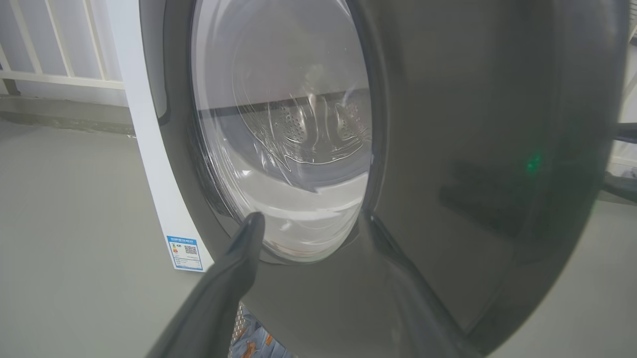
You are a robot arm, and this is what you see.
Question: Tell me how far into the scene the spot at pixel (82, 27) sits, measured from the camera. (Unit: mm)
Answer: Close to 853 mm.

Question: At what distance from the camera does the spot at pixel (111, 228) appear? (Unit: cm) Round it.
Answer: Around 70 cm.

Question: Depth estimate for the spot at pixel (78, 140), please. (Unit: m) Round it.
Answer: Roughly 1.04 m.

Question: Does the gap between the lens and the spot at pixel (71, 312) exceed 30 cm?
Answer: Yes

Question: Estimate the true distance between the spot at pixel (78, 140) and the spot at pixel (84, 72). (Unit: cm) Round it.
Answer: Around 30 cm, point to point.

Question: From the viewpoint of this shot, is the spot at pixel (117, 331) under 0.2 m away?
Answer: No

